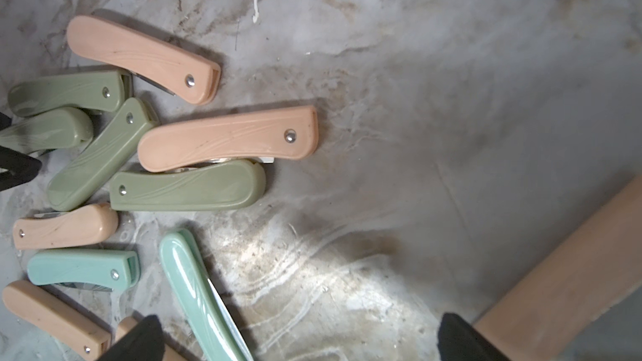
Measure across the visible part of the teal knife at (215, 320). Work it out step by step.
Real span ≈ 2.1 cm
Endpoints: (193, 332), (229, 314)
Span in the image = sqrt((229 - 193)^2 + (332 - 314)^2) = 40 px
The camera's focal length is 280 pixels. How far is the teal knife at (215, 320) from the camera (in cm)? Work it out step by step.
Depth = focal length * real span / span in the image = 280 * 2.1 / 40 = 14.7 cm
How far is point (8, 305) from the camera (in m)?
0.206
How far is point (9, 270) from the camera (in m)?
0.221
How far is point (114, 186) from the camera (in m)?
0.163
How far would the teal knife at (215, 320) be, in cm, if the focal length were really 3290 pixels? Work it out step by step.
Depth = focal length * real span / span in the image = 3290 * 2.1 / 40 = 172.7 cm
